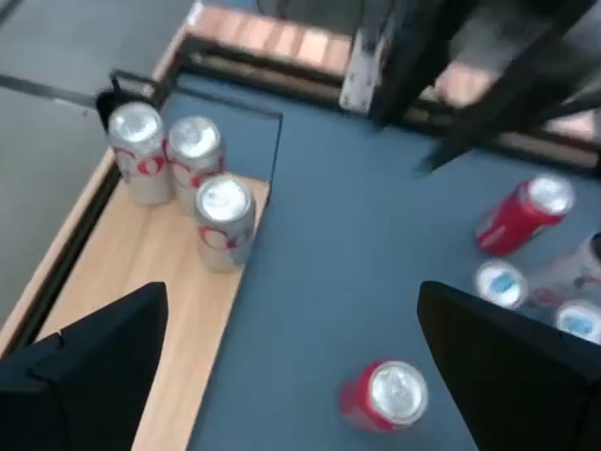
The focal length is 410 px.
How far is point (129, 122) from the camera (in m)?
0.456
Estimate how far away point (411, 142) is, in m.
0.691
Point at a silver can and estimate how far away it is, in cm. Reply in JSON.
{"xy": [135, 130], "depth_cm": 45.5}
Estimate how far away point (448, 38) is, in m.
0.243
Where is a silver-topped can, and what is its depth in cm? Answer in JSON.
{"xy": [194, 137], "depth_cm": 46.0}
